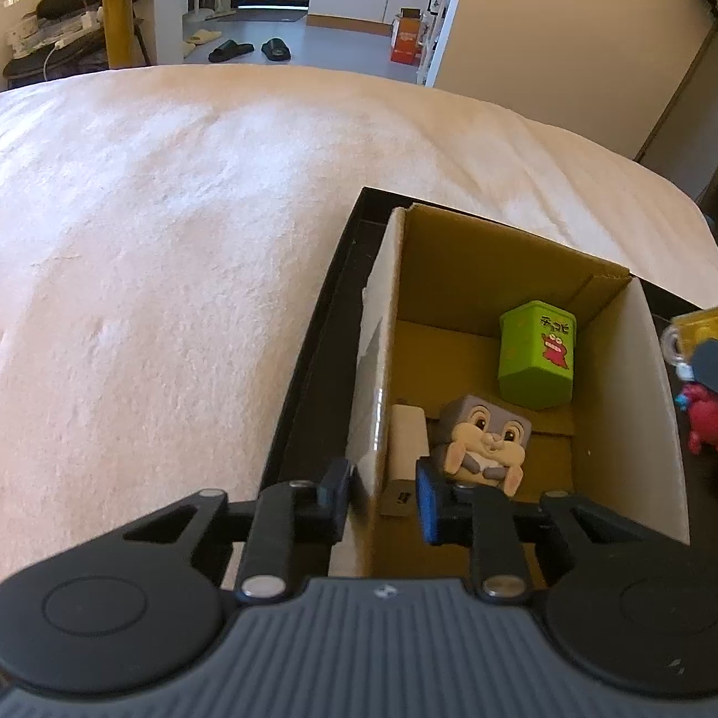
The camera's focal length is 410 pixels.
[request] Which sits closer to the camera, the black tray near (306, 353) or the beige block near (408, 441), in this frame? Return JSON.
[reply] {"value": "beige block"}
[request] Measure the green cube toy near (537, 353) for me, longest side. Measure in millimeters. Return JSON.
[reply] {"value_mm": 66}
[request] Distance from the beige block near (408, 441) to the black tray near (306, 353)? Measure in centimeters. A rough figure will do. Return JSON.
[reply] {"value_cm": 8}
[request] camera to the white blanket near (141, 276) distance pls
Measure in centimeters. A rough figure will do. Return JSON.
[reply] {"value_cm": 26}
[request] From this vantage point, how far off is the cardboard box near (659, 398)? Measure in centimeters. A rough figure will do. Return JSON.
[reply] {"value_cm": 17}
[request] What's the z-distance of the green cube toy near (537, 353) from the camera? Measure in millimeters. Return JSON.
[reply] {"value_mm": 216}
